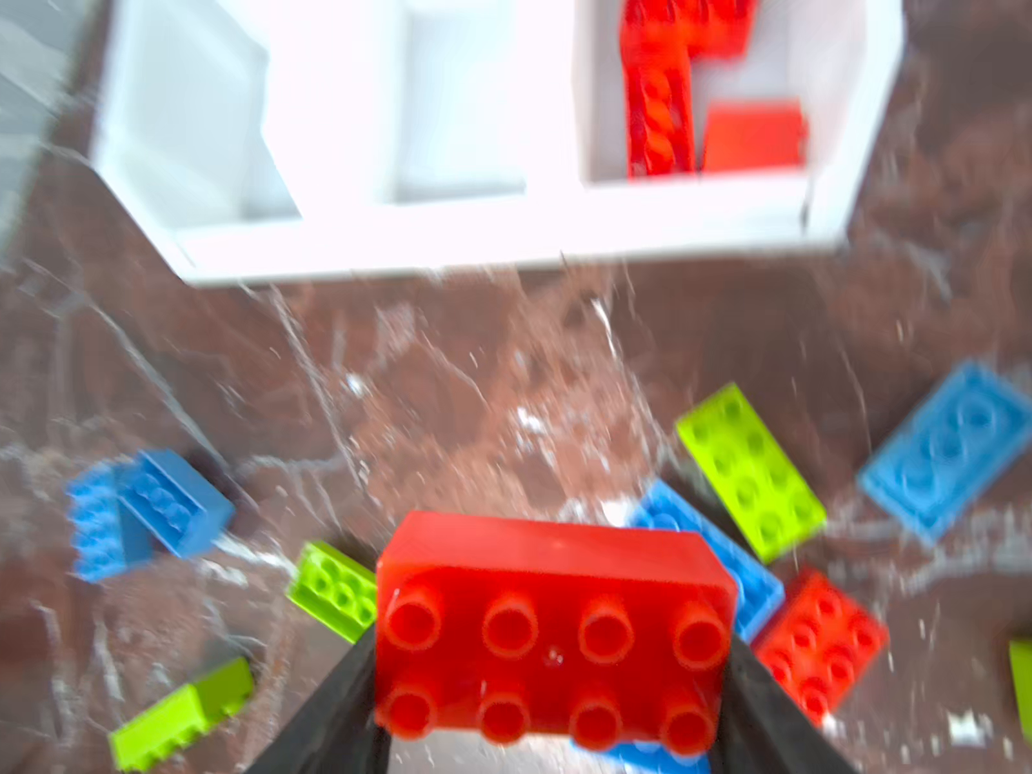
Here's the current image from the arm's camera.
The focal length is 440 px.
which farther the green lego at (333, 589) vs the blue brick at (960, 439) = the green lego
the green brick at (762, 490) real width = 1.3 inches
